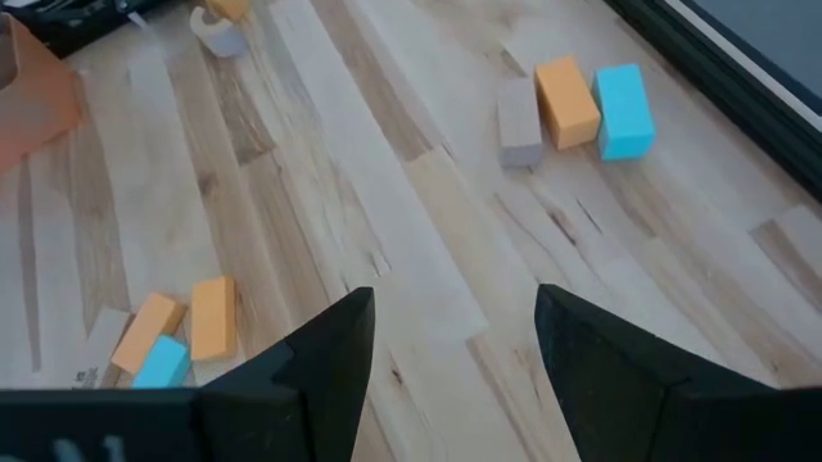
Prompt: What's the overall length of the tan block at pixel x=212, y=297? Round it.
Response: 6 cm

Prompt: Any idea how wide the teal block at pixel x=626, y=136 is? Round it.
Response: 3 cm

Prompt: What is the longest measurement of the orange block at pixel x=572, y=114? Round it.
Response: 7 cm

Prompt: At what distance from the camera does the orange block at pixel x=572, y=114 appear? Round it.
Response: 30 cm

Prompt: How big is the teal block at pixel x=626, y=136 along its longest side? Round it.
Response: 7 cm

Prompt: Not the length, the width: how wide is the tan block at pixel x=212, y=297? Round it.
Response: 3 cm

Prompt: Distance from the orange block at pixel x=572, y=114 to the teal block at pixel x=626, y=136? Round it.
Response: 4 cm

